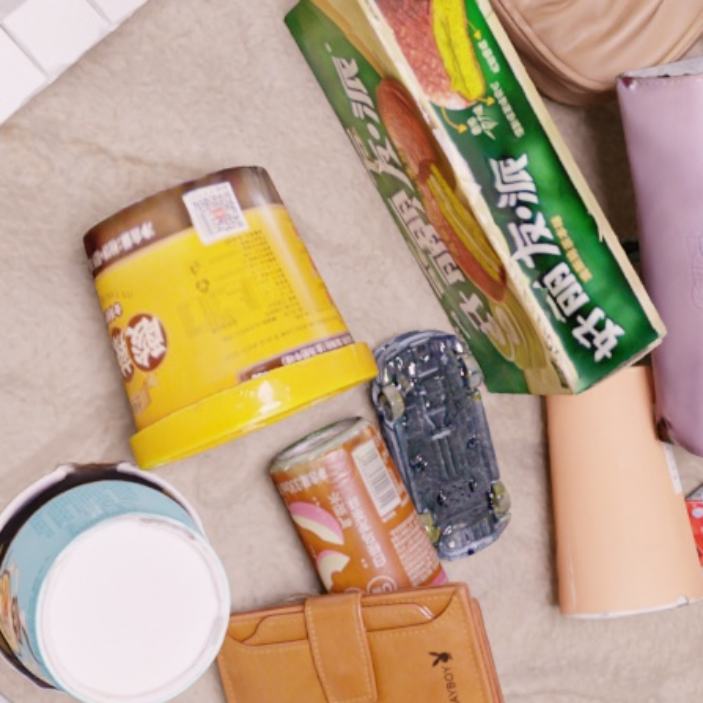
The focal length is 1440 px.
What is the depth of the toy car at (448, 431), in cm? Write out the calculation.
Opposite edges: (408, 332), (478, 552)
Actual size ≈ 12.0 cm
Apparent size = √((478 − 408)² + (552 − 332)²) = 231 px
Distance = focal length × actual size / apparent size = 1440 × 12.0 / 231 = 74.8 cm
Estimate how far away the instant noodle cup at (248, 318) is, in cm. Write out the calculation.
Opposite edges: (131, 442), (369, 348)
Actual size ≈ 12.1 cm
Apparent size = √((369 − 131)² + (442 − 348)²) = 256 px
Distance = focal length × actual size / apparent size = 1440 × 12.1 / 256 = 68.1 cm
